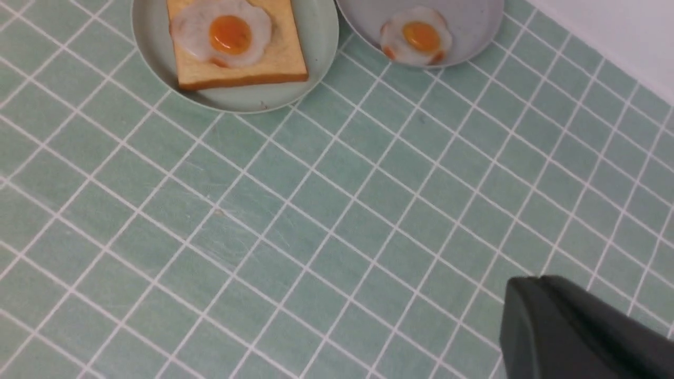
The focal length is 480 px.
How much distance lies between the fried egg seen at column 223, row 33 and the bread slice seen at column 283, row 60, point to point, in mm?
The bread slice seen at column 283, row 60 lies at a distance from the fried egg seen at column 223, row 33 of about 57 millimetres.
